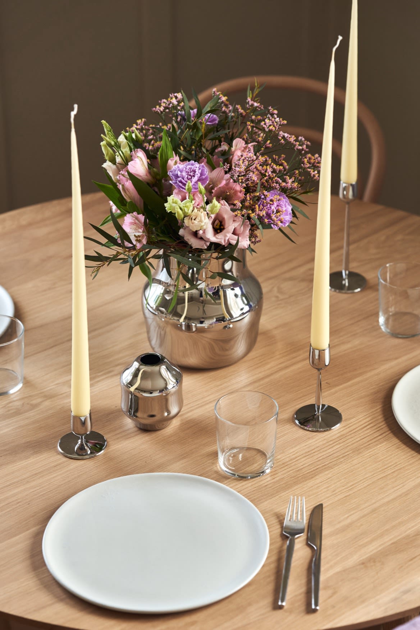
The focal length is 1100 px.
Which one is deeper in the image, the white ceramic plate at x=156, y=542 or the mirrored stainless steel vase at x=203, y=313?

The mirrored stainless steel vase

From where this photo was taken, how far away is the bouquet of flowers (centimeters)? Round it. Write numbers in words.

One hundred thirty-nine centimetres

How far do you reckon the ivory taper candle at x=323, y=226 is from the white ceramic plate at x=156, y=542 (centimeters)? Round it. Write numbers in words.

Forty-two centimetres

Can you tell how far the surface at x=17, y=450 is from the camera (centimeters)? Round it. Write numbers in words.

One hundred forty-three centimetres

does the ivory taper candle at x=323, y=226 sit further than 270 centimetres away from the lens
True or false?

False

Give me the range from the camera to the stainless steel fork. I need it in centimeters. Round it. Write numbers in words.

One hundred twenty-eight centimetres

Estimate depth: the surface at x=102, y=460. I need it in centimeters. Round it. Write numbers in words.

One hundred forty-two centimetres

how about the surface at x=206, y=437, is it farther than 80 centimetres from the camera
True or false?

True

